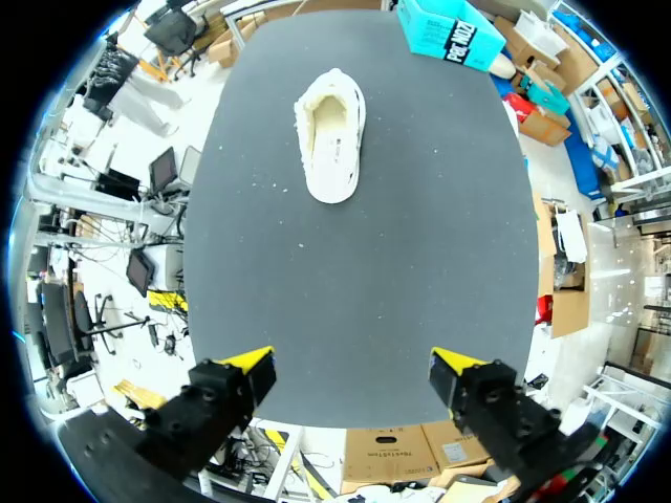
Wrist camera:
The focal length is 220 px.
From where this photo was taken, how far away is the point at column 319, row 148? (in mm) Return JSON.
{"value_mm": 309}
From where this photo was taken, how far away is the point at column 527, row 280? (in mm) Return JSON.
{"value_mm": 320}
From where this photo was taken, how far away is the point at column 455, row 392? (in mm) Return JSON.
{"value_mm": 68}
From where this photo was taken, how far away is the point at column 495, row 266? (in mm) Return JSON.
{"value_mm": 321}
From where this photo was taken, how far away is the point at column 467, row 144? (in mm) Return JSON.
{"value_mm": 324}
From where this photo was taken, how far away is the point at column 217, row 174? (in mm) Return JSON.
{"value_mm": 335}
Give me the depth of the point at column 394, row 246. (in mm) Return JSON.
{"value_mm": 325}
